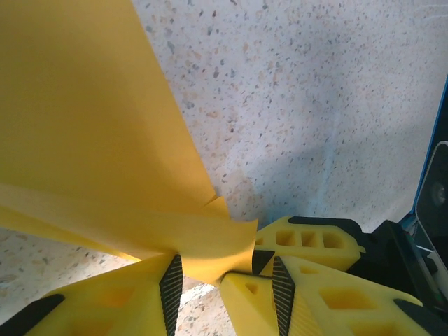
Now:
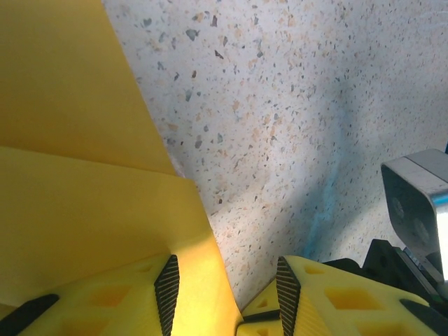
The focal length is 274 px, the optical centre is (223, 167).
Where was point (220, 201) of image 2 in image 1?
[232, 130]
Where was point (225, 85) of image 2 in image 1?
[237, 27]
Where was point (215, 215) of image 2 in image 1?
[228, 141]
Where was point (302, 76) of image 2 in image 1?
[299, 33]
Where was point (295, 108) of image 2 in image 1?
[293, 60]
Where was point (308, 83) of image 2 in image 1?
[304, 40]
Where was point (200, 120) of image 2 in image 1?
[218, 53]
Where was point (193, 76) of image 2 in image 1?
[213, 15]
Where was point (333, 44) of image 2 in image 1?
[326, 9]
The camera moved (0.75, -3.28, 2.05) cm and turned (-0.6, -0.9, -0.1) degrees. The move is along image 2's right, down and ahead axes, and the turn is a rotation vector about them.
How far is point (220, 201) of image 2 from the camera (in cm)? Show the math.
Match in image 1: (232, 130)
Lens distortion: small
Without the rotation = (232, 130) rotated by (0.6, 0.9, 0.1) degrees = (236, 127)
Shift in y = 127 − 201 = -74 px
Pixels from centre = 127 − 167 = -40 px
Depth = (focal length × move down − pixels from centre × move ahead) / shift = (274 × (-3.28) − (-40) × 2.05) / (-74) = (-898.72 − (-82)) / (-74) = -816.72 / (-74) = 11.0 cm
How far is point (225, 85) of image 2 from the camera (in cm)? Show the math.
Match in image 1: (237, 27)
Lens distortion: small
Without the rotation = (237, 27) rotated by (0.6, 0.9, 0.1) degrees = (242, 23)
Shift in y = 23 − 85 = -62 px
Pixels from centre = 23 − 167 = -144 px
Depth = (focal length × move down − pixels from centre × move ahead) / shift = (274 × (-3.28) − (-144) × 2.05) / (-62) = (-898.72 − (-295.2)) / (-62) = -603.52 / (-62) = 9.7 cm
